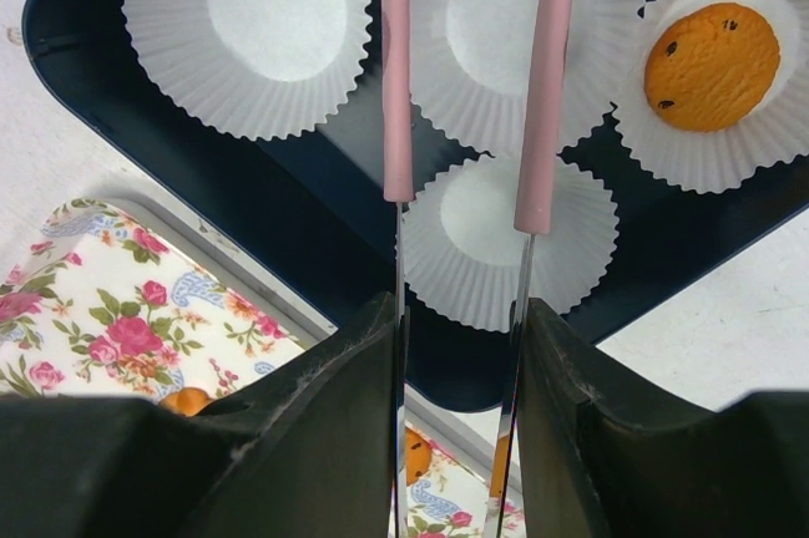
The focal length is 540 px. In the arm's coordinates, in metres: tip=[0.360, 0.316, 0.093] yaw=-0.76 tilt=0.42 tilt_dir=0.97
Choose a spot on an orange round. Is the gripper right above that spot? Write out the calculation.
Orange round: pixel (712, 64)
Going straight down, the gripper lands at: (472, 206)
Error right in the picture ≈ 0.079 m
Error up in the picture ≈ 0.055 m
Picture right, in the arm's axes = (cos(yaw), sin(yaw)) = (cos(-0.76), sin(-0.76)) = (0.725, -0.689)
Picture up, in the arm's axes = (-sin(yaw), cos(yaw)) = (0.689, 0.725)
Move = error right × picture right + error up × picture up = 0.079 × (0.725, -0.689) + 0.055 × (0.689, 0.725) = (0.095, -0.015) m
Target = tip + move = (0.360, 0.316) + (0.095, -0.015) = (0.455, 0.301) m
Length of the move = √(0.095² + (-0.015)²) = 0.096 m
Lined up (within 0.02 m)? 0.096 ≥ 0.02, so no
